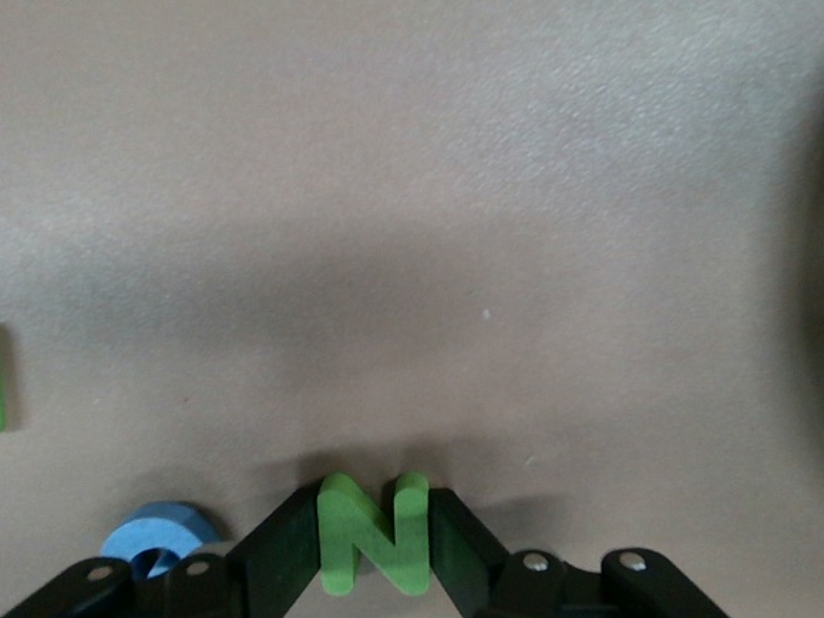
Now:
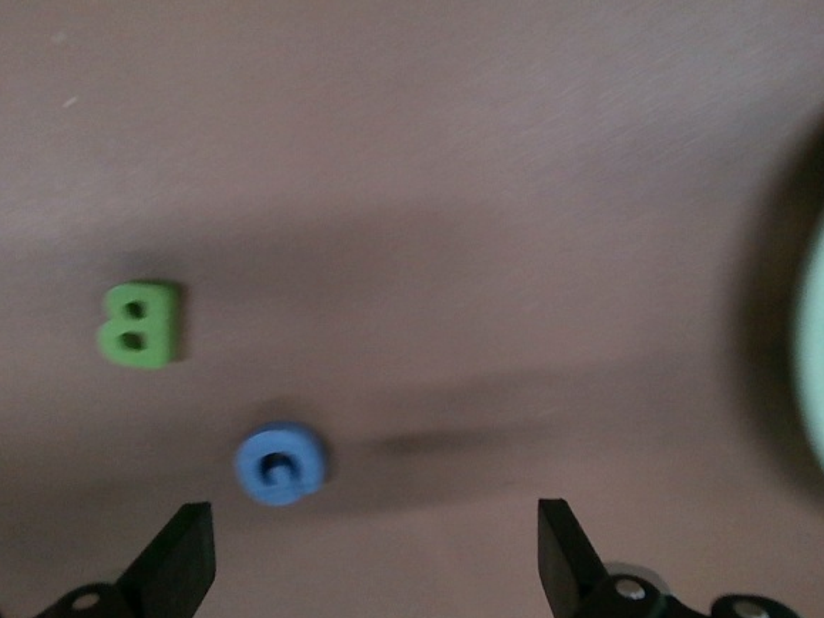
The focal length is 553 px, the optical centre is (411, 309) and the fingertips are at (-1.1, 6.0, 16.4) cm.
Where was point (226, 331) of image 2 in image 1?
[72, 383]
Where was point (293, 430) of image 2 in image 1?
[174, 515]
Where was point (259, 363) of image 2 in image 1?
[120, 425]
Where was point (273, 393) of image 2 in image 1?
[147, 465]
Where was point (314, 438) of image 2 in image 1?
[204, 521]
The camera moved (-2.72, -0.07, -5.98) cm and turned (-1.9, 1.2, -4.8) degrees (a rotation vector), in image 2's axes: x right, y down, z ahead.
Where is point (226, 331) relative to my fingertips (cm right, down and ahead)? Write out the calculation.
Same point in image 1: (72, 383)
Lens distortion: small
Corrected for the turn = (72, 383) rotated by (1.9, -1.2, 4.8) degrees = (53, 336)
Disparity in x = 53 − 226 = -173 px
Pixels from centre = 53 − 411 = -358 px
Depth = (focal length × move right − pixels from centre × move ahead) / disparity = (553 × (-2.72) − (-358) × (-5.98)) / (-173) = (-1504.16 − 2140.84) / (-173) = -3645 / (-173) = 21.1 cm
Right of the camera = (x − centre x) × depth / focal length = (226 − 411) × 21.1 / 553 = -7.1 cm
Down from the camera = (y − centre y) × depth / focal length = (331 − 309) × 21.1 / 553 = 0.8 cm
From the fingertips = (right, down, depth) − fingertips = (-7.1, 0.8, 21.1) − (-1.1, 6.0, 16.4) = (-6.0, -5.2, 4.7) cm
Between the fingers? no
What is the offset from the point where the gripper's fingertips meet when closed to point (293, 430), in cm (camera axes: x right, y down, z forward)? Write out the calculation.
Same point in image 1: (174, 515)
Lens distortion: small
Corrected for the turn = (174, 515) rotated by (1.9, -1.2, 4.8) degrees = (147, 475)
Disparity in x = 147 − 293 = -146 px
Pixels from centre = 147 − 411 = -264 px
Depth = (focal length × move right − pixels from centre × move ahead) / disparity = (553 × (-2.72) − (-264) × (-5.98)) / (-146) = (-1504.16 − 1578.72) / (-146) = -3082.88 / (-146) = 21.1 cm
Right of the camera = (x − centre x) × depth / focal length = (293 − 411) × 21.1 / 553 = -4.5 cm
Down from the camera = (y − centre y) × depth / focal length = (430 − 309) × 21.1 / 553 = 4.6 cm
From the fingertips = (right, down, depth) − fingertips = (-4.5, 4.6, 21.1) − (-1.1, 6.0, 16.4) = (-3.4, -1.4, 4.7) cm
Between the fingers? no
